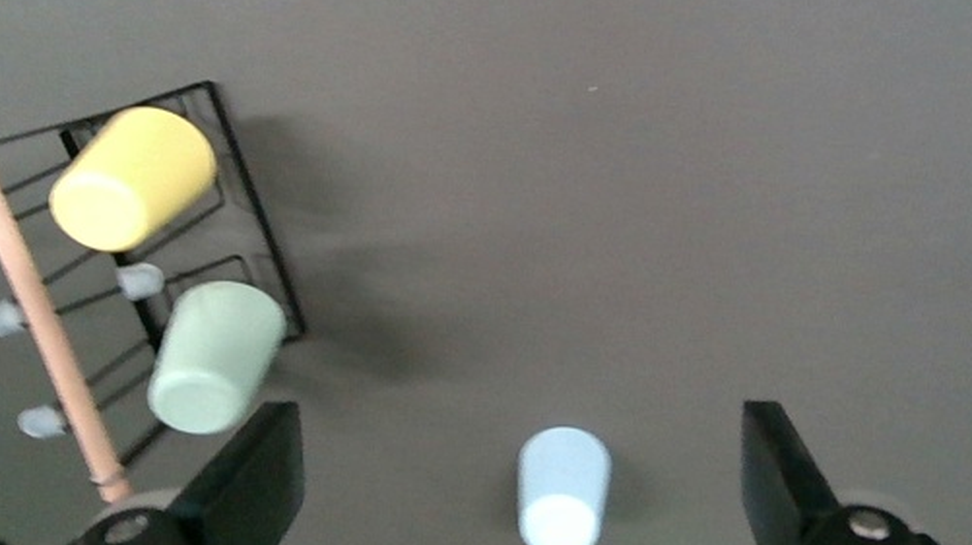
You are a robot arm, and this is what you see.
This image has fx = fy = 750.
Operator: How wide should I open the fingers to get around the yellow cup at (148, 165) in cm? Number only.
Robot: 7.0
Operator: Guess the length of the yellow cup at (148, 165). (in cm) Number only.
Robot: 9.8
Operator: Compute the depth of the pale green cup at (226, 330) in camera coordinates. (in cm) Number only.
Robot: 49.8
Operator: For my lab report, what is the width of the pale green cup at (226, 330) in cm? Number only.
Robot: 7.2
Operator: how far away is the yellow cup at (148, 165) from the pale green cup at (226, 330)
(in cm) Number only.
Robot: 11.9
